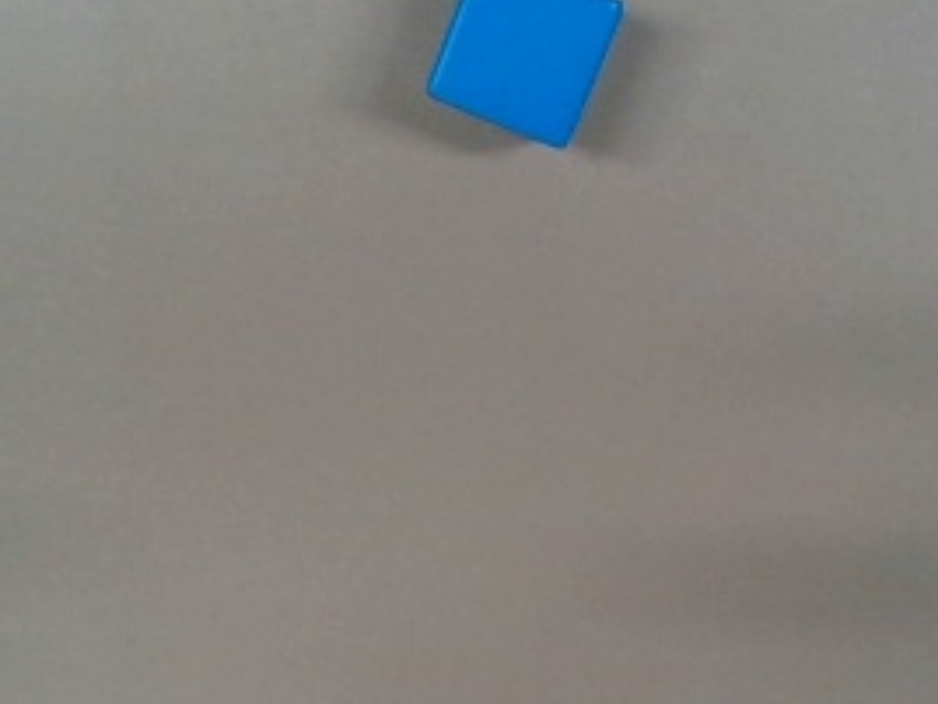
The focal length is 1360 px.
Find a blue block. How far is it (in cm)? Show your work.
Position in the image: (526, 43)
Opposite edges: (453, 19), (596, 76)
Apparent size = √((596 - 453)² + (76 - 19)²) = 154 px
Actual size ≈ 4.9 cm
Distance from the camera = focal length × actual size / apparent size = 1360 × 4.9 / 154 = 43.3 cm
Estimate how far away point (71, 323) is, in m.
0.507
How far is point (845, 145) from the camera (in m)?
0.490
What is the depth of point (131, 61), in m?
0.478
